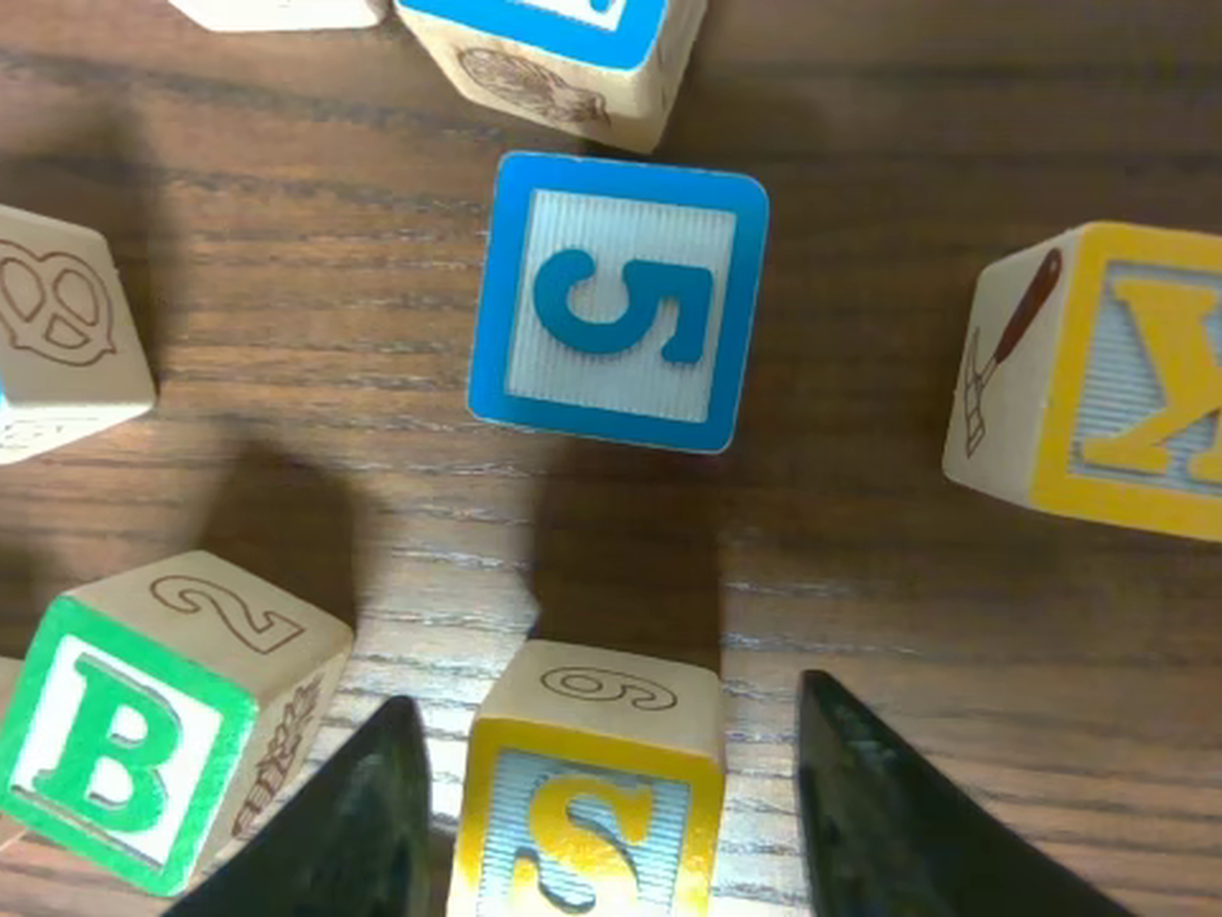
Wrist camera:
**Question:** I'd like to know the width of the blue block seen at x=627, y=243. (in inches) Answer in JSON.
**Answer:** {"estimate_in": 1.2}

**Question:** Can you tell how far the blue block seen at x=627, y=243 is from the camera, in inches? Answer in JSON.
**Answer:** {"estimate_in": 3.5}

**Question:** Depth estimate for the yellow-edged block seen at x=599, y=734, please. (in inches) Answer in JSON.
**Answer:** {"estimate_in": 3.7}

